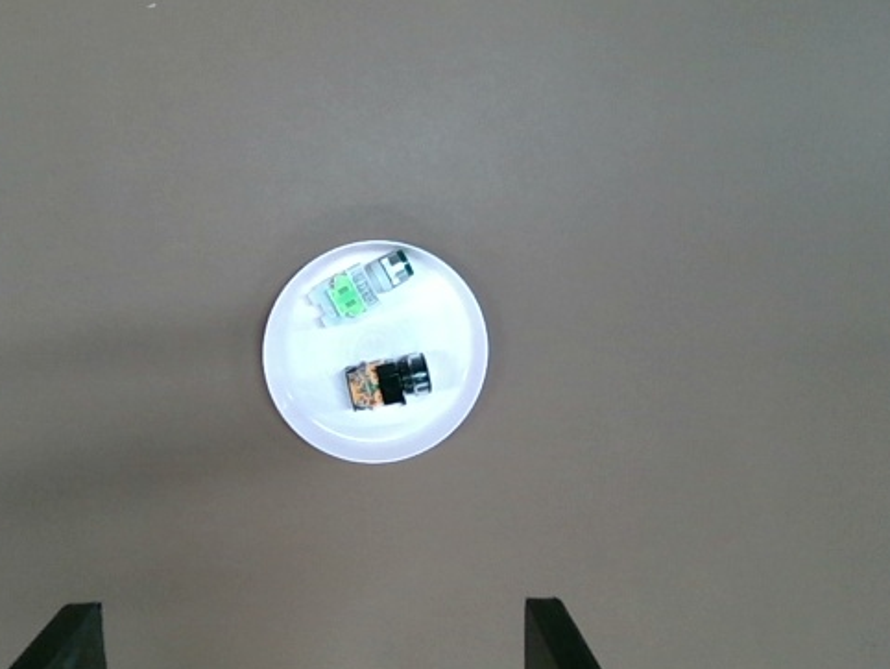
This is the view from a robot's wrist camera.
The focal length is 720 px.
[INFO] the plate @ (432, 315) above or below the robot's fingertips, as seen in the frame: above
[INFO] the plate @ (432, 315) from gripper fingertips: 44.7 cm
